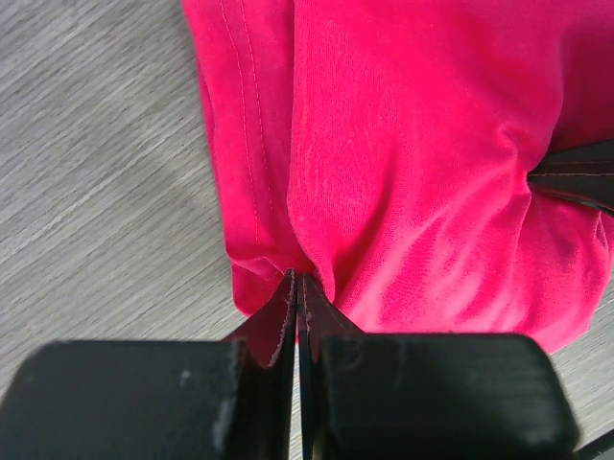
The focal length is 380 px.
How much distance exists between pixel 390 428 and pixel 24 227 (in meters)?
0.17

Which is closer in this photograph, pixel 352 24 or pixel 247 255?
pixel 352 24

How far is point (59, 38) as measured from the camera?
0.13 metres

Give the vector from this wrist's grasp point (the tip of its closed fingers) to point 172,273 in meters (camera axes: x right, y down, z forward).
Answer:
(-0.058, 0.001, 0.020)

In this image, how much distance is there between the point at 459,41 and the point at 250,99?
0.244 ft

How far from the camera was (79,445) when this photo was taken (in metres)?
0.03

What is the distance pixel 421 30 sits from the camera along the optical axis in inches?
5.00

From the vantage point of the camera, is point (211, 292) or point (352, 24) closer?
point (352, 24)

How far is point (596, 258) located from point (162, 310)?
0.622ft

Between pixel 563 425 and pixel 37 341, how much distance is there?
0.20 metres

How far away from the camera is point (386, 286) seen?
13.8cm

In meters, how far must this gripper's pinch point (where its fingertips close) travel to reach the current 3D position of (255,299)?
0.02

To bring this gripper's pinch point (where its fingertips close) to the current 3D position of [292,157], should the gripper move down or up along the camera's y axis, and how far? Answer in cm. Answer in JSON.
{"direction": "up", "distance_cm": 4.3}

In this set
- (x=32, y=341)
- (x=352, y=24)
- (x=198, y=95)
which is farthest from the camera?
(x=32, y=341)

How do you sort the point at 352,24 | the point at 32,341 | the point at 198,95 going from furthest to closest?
the point at 32,341 → the point at 198,95 → the point at 352,24

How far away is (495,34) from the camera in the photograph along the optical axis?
12.3cm

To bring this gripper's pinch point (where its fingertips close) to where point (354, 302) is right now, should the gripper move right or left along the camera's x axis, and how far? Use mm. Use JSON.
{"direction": "right", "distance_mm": 20}

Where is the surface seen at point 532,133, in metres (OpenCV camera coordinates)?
(0.082, -0.036, 0.135)

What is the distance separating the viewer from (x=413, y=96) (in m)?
0.13

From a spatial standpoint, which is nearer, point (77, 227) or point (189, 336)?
point (77, 227)

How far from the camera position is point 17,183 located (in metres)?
0.14

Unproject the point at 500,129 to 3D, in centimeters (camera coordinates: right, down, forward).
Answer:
(6.9, -3.7, 13.5)

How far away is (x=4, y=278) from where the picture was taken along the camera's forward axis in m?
0.16

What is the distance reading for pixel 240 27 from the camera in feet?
0.42

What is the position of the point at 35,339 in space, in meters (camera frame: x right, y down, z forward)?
(-0.124, 0.049, 0.169)

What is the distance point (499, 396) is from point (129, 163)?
6.01 inches

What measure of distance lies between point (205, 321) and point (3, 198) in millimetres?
97
